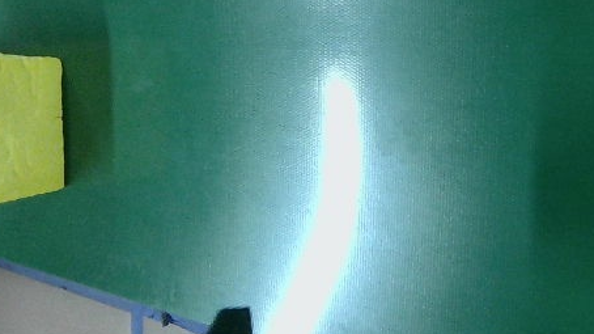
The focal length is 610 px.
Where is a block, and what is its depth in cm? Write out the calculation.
Position in the image: (8, 129)
Edge pixels: (13, 55), (13, 199)
Span in pixels = 199 - 55 = 144 px
True span: about 6.2 cm
Distance from the camera = focal length * true span / span in pixels = 610 * 6.2 / 144 = 26.3 cm
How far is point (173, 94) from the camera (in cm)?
24.3
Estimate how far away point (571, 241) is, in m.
0.175
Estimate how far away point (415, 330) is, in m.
0.200
